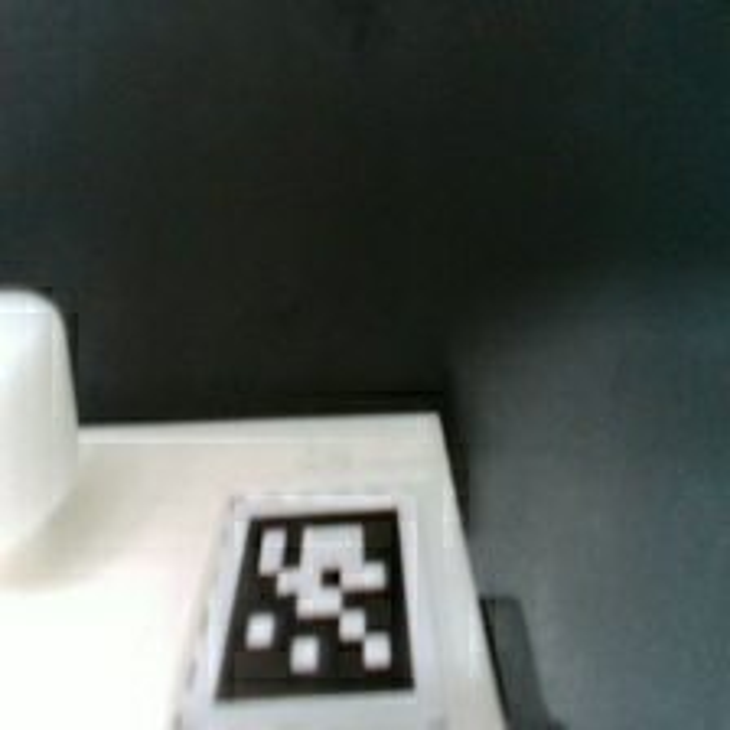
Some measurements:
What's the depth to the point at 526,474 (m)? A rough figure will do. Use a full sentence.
The distance from the camera to the point at 526,474 is 0.10 meters.
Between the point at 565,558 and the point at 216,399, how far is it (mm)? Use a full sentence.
distance from the point at 216,399 to the point at 565,558 is roughly 67 millimeters
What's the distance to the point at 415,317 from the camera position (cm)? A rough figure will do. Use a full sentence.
Measured from the camera, the point at 415,317 is 9 centimeters away.
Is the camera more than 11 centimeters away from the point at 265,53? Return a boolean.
false
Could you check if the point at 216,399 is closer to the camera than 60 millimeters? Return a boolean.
false
